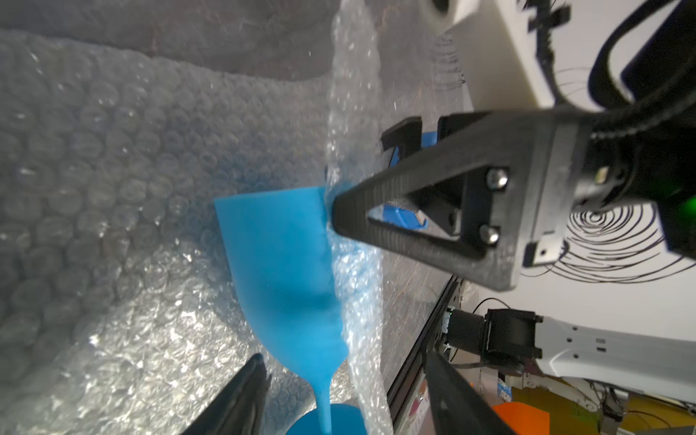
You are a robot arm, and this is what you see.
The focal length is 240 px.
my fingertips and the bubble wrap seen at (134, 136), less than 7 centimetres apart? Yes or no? no
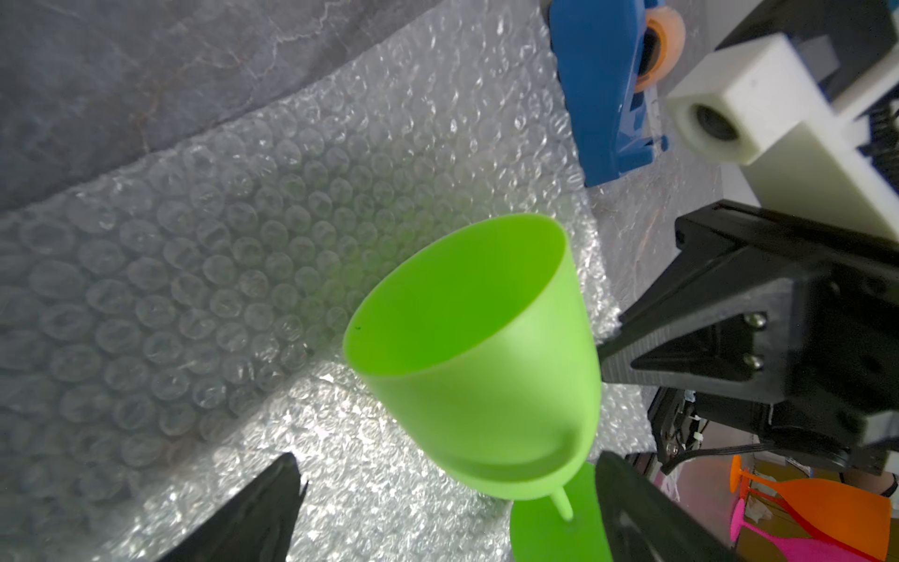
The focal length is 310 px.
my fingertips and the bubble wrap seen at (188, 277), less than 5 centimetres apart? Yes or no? no
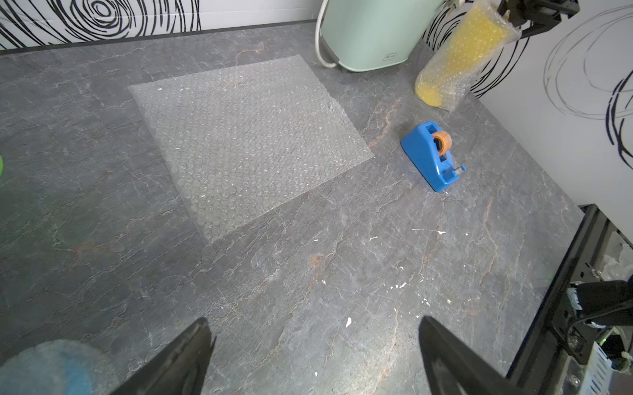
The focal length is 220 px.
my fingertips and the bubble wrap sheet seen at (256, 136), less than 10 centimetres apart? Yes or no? no
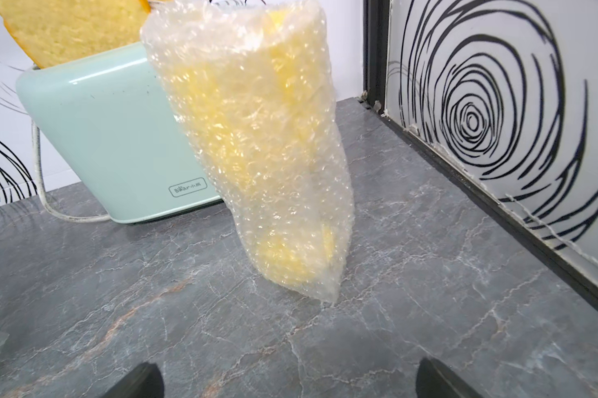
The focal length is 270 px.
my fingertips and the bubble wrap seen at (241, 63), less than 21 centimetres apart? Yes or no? yes
